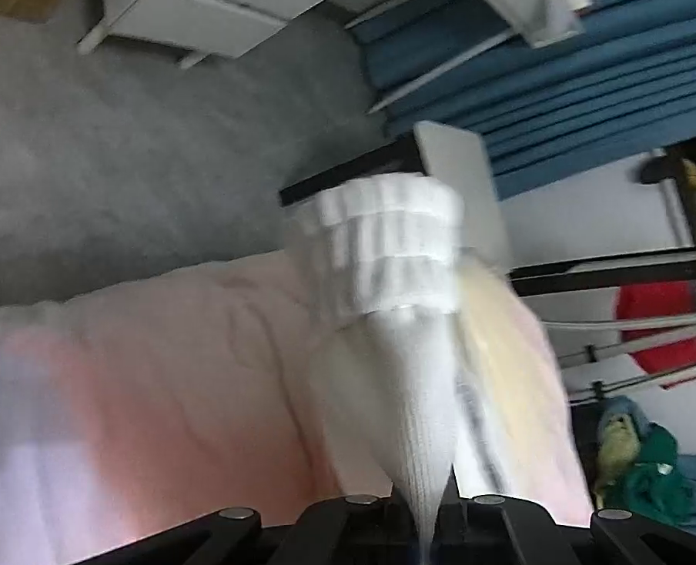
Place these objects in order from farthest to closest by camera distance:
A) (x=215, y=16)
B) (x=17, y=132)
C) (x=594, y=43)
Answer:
1. (x=594, y=43)
2. (x=215, y=16)
3. (x=17, y=132)

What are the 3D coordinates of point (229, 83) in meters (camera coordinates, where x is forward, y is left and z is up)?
(1.416, 0.318, 0.517)

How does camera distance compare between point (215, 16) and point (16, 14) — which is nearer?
point (16, 14)

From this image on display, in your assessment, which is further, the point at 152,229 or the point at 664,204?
the point at 664,204

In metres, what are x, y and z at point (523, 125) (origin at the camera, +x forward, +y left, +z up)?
(1.852, -0.582, 0.544)

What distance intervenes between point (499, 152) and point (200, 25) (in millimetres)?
1146

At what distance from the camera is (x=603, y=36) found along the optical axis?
165.6cm

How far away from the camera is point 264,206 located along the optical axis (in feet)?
4.694

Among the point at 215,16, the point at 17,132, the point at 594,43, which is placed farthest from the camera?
the point at 594,43

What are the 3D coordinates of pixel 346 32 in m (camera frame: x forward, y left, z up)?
(1.959, 0.026, 0.909)

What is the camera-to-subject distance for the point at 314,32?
1.794 meters

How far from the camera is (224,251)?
1287mm

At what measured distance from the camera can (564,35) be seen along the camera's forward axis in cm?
161.4

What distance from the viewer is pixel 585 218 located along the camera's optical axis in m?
1.868

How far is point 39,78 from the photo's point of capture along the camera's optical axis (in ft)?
3.180

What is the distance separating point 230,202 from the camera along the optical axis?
133.7 centimetres

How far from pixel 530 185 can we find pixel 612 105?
0.402 m

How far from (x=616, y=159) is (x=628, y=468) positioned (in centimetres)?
98.7

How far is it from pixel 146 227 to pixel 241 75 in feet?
1.864

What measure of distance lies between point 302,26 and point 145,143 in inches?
32.85

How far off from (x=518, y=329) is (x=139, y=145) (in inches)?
34.66

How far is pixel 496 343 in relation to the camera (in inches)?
25.20

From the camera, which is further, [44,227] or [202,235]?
[202,235]
